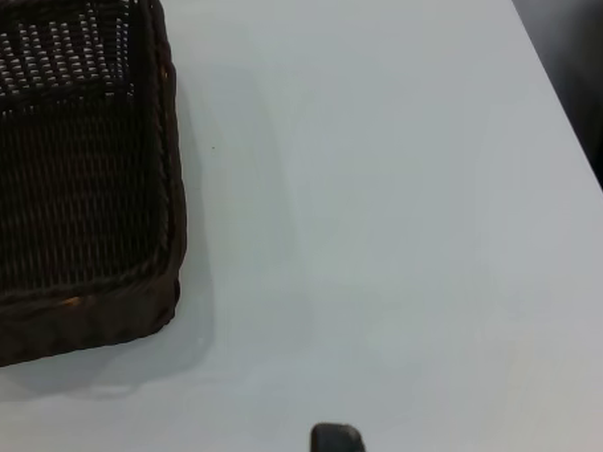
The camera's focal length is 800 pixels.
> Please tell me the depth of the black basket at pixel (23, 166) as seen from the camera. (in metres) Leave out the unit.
0.600
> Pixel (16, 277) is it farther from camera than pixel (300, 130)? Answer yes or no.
no
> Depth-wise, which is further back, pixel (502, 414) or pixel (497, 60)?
pixel (497, 60)
